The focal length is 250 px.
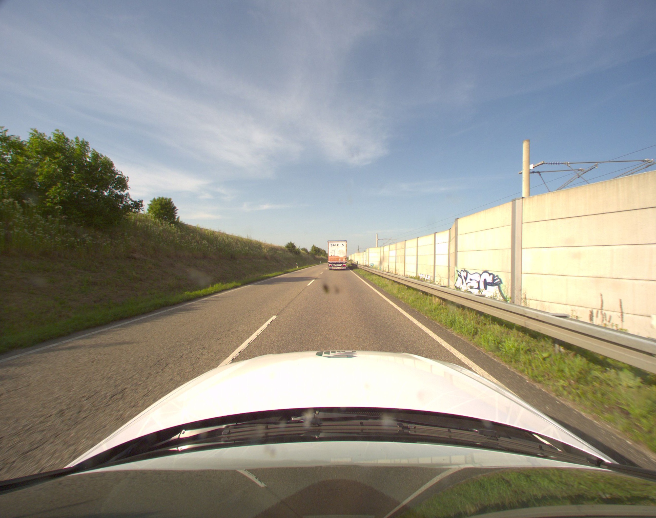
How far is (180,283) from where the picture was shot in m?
13.9

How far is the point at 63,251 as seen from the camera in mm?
10123

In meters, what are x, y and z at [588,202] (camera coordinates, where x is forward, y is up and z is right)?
(8.07, 1.80, 8.41)

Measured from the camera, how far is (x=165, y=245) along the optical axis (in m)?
17.2

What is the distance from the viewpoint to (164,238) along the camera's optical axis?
18520 mm

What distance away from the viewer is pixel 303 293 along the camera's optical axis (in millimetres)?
11401

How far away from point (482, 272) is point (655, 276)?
233 inches

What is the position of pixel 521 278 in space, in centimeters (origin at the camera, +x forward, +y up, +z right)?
(989, -85, 762)

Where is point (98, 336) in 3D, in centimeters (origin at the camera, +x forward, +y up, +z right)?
(506, -161, -482)

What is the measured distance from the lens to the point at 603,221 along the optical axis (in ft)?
25.4

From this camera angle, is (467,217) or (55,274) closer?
(55,274)

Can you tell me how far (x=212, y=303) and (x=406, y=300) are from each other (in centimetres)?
692

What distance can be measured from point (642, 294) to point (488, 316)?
5.63 metres

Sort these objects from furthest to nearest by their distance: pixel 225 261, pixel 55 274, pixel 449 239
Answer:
pixel 225 261, pixel 449 239, pixel 55 274

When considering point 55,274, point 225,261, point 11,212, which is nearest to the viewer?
point 55,274

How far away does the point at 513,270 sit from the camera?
1022 cm

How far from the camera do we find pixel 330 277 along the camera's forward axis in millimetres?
21451

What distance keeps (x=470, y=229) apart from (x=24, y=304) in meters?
18.0

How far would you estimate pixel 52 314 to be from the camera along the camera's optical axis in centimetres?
729

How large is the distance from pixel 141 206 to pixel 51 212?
155 inches

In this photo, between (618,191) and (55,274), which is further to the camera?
(55,274)

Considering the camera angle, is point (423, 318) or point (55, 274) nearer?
point (423, 318)

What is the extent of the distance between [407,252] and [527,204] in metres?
22.1
